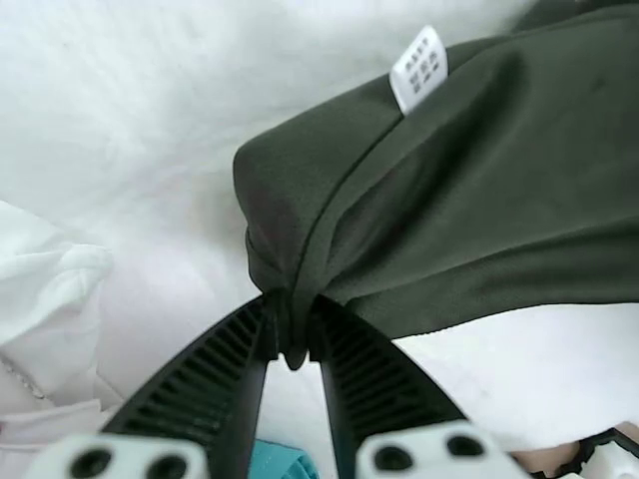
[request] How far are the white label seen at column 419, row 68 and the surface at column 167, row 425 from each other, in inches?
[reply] 4.4
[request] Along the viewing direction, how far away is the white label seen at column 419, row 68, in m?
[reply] 0.132
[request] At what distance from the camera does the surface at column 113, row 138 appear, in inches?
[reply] 6.0
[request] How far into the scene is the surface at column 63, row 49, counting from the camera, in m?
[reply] 0.139
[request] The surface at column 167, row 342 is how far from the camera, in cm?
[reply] 19.3
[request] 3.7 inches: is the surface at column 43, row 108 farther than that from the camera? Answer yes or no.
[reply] Yes
